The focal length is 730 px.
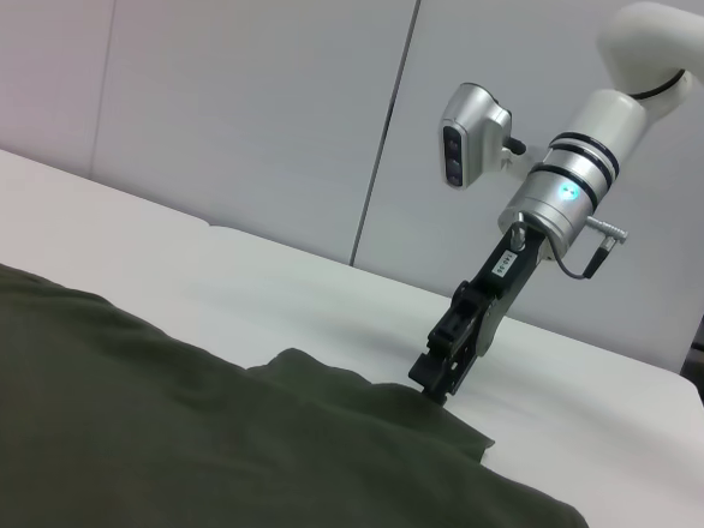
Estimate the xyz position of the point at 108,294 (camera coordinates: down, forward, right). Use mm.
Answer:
(26, 610, -202)

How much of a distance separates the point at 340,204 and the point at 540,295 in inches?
9.83

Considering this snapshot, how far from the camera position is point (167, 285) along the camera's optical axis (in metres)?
0.663

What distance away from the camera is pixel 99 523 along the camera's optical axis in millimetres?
348

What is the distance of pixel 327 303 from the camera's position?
2.372 feet

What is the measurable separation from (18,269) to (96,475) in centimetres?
29.1

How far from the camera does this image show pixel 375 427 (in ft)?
1.568

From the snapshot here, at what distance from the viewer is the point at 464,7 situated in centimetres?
78.5

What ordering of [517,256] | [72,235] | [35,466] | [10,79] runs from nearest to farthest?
1. [35,466]
2. [517,256]
3. [72,235]
4. [10,79]

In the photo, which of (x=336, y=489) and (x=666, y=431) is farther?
(x=666, y=431)

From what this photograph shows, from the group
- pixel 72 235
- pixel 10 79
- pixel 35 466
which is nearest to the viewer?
pixel 35 466

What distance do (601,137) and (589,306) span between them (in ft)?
1.003

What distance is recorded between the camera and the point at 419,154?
2.708 feet

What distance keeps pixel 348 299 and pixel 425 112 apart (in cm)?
23.2

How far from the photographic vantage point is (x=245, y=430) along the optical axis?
17.80 inches

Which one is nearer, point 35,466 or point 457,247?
point 35,466

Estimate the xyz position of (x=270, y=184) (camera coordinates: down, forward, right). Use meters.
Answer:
(-0.097, 0.882, -0.098)

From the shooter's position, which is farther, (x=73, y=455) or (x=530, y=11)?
(x=530, y=11)

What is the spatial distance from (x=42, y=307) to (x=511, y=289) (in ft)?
1.141

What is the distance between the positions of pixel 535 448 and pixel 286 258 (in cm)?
38.6

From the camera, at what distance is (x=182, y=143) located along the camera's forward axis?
90.5 centimetres

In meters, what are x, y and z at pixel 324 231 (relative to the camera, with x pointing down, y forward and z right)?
(-0.040, 0.872, -0.032)

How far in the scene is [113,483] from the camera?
378 millimetres
